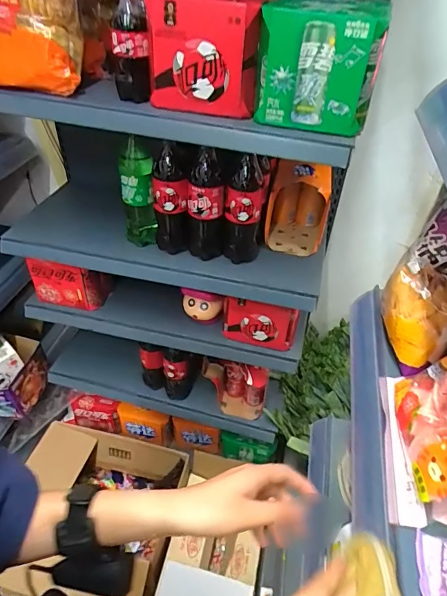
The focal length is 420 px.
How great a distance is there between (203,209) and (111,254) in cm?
22.8

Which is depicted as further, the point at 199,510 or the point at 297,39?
the point at 297,39

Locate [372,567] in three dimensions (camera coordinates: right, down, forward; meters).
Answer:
(0.111, 0.200, 0.304)

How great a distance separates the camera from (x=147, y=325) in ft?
3.33

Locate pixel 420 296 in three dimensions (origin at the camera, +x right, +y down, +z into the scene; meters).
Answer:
(0.215, -0.001, 0.452)

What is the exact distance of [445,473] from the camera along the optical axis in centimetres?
33.3

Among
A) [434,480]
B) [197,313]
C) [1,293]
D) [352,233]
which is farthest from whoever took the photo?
[352,233]

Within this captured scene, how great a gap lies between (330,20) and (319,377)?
2.863 ft

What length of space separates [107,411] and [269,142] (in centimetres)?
100.7

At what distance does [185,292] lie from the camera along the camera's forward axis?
0.97 meters

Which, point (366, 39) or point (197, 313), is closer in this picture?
point (366, 39)

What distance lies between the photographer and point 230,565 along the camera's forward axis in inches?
44.06

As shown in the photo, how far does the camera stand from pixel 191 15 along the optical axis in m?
0.57

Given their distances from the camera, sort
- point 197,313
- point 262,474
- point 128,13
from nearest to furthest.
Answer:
point 262,474, point 128,13, point 197,313

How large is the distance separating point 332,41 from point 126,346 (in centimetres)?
84.1

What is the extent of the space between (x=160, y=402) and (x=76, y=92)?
0.81 m

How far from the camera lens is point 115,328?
1.02m

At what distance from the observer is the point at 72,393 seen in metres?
1.31

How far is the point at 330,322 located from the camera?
4.458ft

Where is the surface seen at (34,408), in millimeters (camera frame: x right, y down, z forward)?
(-585, 343, 1292)

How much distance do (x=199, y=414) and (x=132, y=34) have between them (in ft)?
2.95

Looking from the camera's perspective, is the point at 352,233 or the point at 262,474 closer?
the point at 262,474

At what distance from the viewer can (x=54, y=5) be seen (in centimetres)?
61.6
